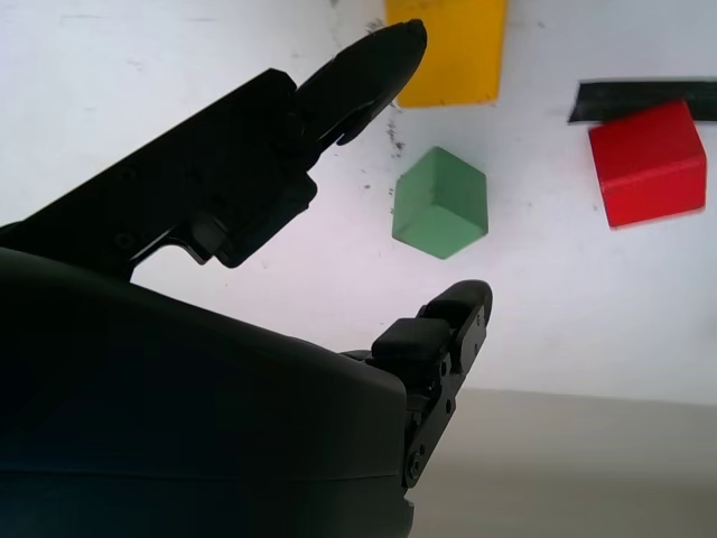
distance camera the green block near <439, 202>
~10.4 inches
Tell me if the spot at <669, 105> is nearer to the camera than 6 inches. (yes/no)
No
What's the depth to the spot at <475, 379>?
~27.8 inches
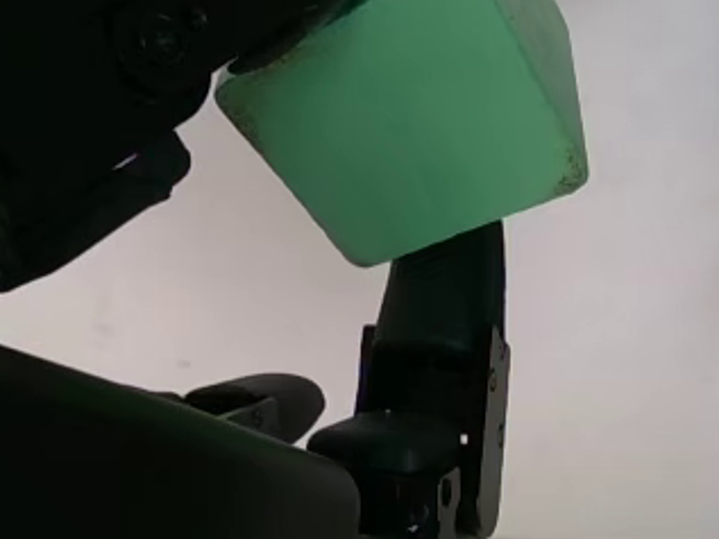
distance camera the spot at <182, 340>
~19.5 inches
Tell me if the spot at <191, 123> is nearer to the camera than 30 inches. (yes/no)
Yes
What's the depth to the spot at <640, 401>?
~22.5 inches
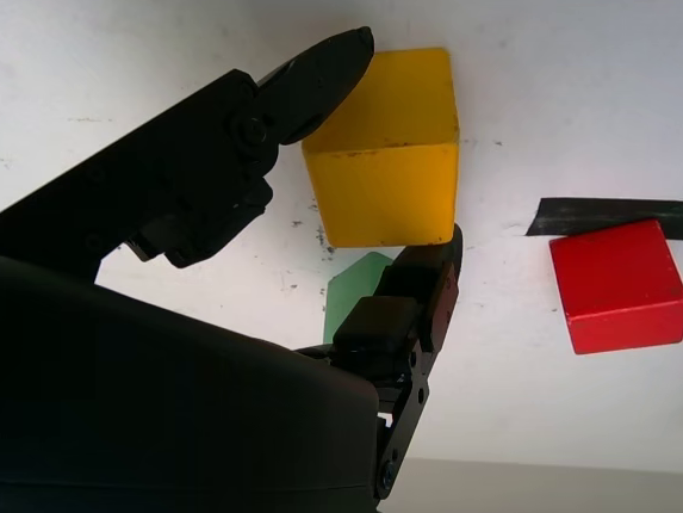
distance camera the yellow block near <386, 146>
~5.4 inches
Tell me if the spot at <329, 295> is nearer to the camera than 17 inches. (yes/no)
Yes
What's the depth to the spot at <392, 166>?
~5.6 inches
